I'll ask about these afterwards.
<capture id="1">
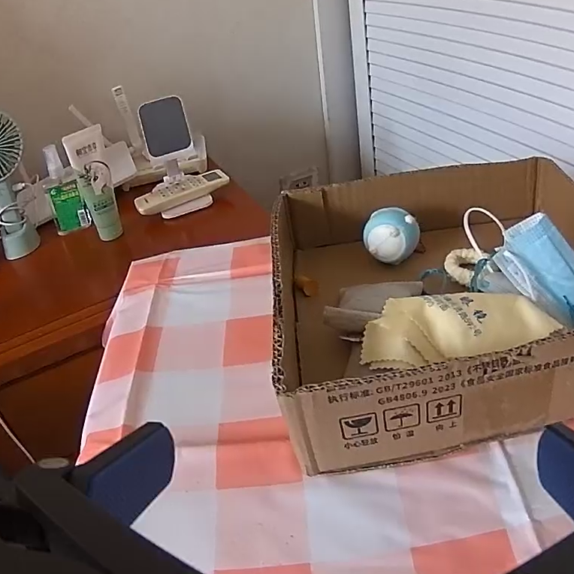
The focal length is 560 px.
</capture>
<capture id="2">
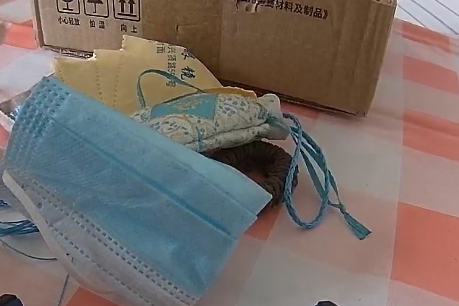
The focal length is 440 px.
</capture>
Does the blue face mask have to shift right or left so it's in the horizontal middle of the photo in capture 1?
left

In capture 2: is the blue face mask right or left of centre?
left

